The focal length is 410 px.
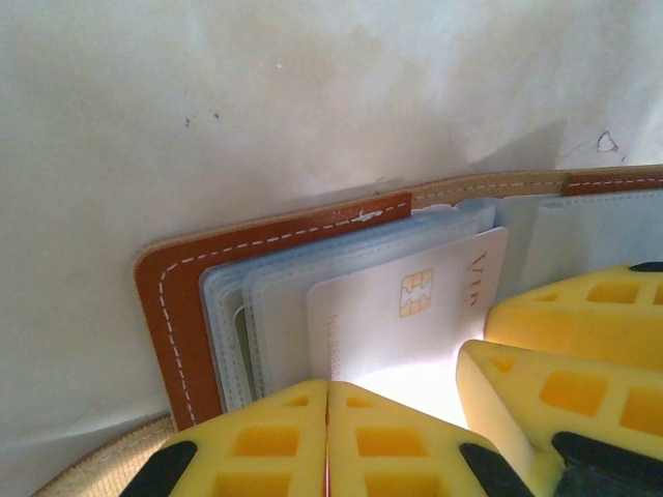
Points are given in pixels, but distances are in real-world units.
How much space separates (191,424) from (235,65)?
0.231 ft

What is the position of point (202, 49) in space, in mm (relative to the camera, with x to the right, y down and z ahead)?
(-18, -30, 61)

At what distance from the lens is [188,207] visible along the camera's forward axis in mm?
70

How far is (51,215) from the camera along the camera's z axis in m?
0.061

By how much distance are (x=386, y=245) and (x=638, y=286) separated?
6.5 centimetres

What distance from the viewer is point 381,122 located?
0.081 meters

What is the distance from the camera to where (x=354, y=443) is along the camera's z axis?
0.210ft

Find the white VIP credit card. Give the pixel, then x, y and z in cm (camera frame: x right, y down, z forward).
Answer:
[404, 312], at (1.9, 1.4, 9.6)

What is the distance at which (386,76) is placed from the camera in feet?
0.252

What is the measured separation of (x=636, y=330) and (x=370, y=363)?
2.31 inches

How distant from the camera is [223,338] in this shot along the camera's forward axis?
3.03 inches

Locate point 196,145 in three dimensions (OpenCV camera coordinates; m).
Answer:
(-0.021, -0.017, 0.066)

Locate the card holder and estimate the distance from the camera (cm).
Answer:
[171,300], 7.2 cm

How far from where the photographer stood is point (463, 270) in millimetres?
99

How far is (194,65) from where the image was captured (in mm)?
61

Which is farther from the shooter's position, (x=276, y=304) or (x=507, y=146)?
(x=507, y=146)

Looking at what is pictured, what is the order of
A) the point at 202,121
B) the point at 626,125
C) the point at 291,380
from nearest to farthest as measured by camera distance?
1. the point at 202,121
2. the point at 291,380
3. the point at 626,125

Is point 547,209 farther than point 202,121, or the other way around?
point 547,209

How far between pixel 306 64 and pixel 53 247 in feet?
0.165
